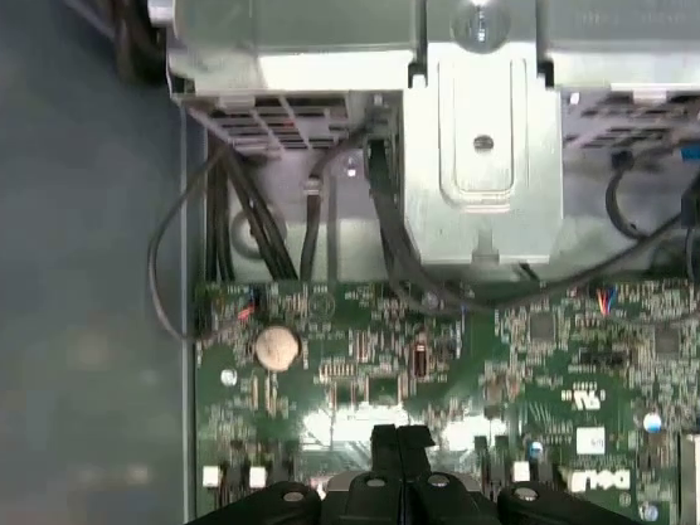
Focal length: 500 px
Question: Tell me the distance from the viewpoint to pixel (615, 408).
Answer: 22.8 cm

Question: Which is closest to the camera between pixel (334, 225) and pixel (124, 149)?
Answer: Pixel (124, 149)

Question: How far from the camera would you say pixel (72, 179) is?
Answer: 14.8 cm

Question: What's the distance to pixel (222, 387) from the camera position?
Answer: 23.7 cm

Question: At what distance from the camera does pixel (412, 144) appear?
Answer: 15.1 cm

